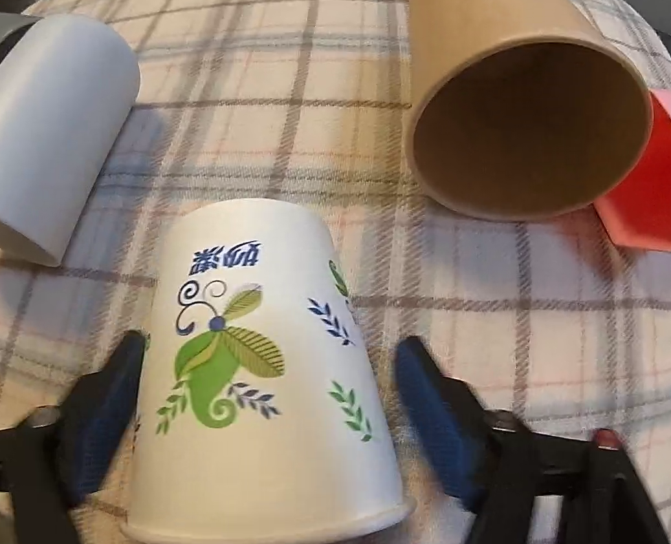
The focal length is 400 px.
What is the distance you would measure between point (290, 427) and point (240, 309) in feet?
0.087

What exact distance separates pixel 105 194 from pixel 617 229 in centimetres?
23.2

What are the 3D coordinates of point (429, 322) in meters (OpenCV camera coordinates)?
(0.033, 0.018, 0.138)

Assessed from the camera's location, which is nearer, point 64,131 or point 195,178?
point 64,131

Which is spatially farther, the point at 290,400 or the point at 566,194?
the point at 566,194

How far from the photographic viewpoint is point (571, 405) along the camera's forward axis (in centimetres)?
12.6

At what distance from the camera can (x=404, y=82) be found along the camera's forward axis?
17.6 cm

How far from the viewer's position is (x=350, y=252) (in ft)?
0.484

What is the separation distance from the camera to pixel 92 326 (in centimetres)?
13.7

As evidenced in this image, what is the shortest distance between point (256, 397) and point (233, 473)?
1.5 cm

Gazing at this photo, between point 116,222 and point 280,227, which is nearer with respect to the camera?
point 280,227

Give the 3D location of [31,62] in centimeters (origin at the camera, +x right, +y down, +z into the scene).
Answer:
(-11.6, -8.0, 10.5)

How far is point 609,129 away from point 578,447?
10.9 centimetres

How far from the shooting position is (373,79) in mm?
177

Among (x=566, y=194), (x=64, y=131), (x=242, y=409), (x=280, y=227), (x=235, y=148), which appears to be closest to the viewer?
(x=242, y=409)

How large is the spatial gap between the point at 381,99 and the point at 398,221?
0.064 m

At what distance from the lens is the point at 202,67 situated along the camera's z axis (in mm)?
182

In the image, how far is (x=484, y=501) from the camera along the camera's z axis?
0.058 meters

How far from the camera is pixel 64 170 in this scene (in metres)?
0.118

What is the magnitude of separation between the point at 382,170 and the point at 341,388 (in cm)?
10.5

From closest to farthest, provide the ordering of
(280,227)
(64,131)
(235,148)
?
(280,227)
(64,131)
(235,148)

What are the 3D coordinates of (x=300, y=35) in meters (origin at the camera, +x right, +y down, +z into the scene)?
(-0.015, -0.128, 0.189)

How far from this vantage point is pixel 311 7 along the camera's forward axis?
199 millimetres
